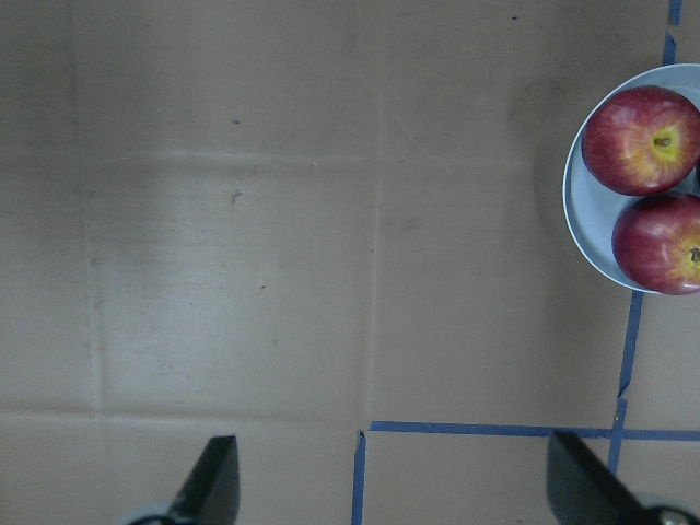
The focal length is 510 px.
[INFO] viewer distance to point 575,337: 18 inches
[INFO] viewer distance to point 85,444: 19 inches
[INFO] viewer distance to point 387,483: 19 inches
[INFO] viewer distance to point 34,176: 17 inches
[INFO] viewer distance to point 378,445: 19 inches
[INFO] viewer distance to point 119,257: 17 inches
